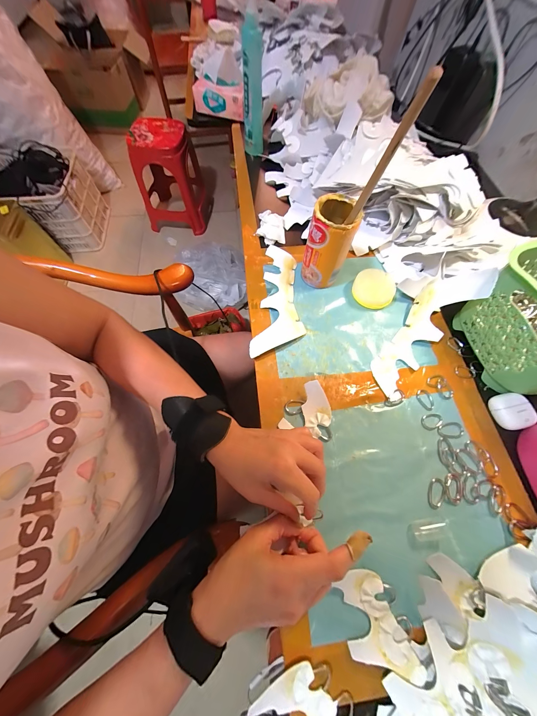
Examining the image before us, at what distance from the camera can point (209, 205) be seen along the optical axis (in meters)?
1.470

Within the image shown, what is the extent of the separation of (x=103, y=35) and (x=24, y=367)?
87.81 inches

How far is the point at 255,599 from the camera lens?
0.633 ft

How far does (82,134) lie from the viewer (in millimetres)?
1195

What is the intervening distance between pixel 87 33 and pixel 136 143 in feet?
2.958

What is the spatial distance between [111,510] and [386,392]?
355 millimetres

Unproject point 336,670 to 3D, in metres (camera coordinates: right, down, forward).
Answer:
(0.066, 0.304, 0.225)

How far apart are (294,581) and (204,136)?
2156 millimetres

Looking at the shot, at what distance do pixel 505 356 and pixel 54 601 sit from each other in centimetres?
50.7

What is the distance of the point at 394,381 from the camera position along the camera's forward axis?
0.335 meters

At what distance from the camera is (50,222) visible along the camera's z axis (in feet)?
3.491

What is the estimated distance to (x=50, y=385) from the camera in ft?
0.610

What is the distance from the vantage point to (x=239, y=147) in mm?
590

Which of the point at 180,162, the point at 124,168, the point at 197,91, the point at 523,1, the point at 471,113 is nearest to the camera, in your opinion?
the point at 523,1

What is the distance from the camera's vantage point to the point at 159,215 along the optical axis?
124.3 centimetres

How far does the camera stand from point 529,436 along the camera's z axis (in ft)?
0.979

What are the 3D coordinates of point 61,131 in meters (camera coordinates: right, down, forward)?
(-0.935, -1.027, 1.045)

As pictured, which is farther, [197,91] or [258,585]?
[197,91]

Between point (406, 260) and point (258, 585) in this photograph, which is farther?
point (406, 260)

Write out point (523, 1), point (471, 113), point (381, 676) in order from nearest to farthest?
point (381, 676)
point (523, 1)
point (471, 113)

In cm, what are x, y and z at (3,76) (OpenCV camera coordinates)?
(-98.9, -105.4, 86.4)

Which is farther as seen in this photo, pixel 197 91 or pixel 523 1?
pixel 197 91

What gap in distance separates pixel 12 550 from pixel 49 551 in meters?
0.020
